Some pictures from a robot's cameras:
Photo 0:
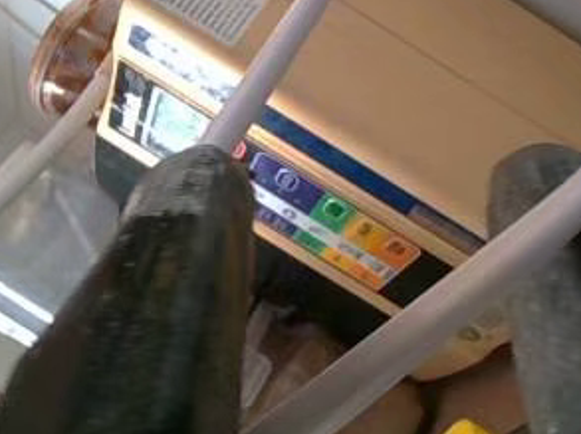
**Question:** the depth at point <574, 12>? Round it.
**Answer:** 45 centimeters or so.

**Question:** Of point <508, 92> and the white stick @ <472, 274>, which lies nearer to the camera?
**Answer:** The white stick @ <472, 274> is closer to the camera.

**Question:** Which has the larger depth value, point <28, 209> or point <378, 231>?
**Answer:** Point <28, 209>, it's more distant.

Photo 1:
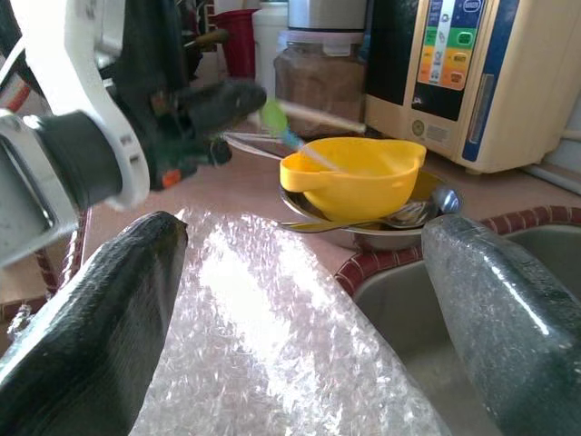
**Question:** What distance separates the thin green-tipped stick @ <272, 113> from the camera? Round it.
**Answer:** About 30 centimeters.

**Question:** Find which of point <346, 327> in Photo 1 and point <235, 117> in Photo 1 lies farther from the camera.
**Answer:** Point <235, 117> in Photo 1 is the farther one.

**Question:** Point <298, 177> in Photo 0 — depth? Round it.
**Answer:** 42 centimeters, roughly.

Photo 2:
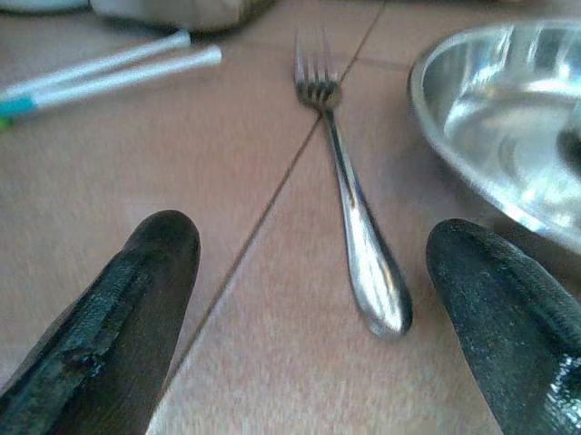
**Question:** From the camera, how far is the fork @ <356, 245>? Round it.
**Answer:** It's roughly 13 centimeters from the lens.

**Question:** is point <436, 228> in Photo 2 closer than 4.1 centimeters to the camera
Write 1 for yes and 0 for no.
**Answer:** 0

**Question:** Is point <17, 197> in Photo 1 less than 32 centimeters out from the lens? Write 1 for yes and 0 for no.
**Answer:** 1

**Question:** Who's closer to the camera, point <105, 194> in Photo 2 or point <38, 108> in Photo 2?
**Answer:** Point <105, 194> in Photo 2, I think.

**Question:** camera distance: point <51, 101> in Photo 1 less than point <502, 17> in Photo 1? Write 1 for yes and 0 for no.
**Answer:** 1

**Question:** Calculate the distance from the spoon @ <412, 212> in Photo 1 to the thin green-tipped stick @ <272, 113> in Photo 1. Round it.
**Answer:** About 14 centimeters, straight-line.

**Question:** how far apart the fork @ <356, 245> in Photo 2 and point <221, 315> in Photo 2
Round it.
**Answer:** Just about 5 centimeters.

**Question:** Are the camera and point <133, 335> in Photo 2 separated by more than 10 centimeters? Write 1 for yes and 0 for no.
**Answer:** 0

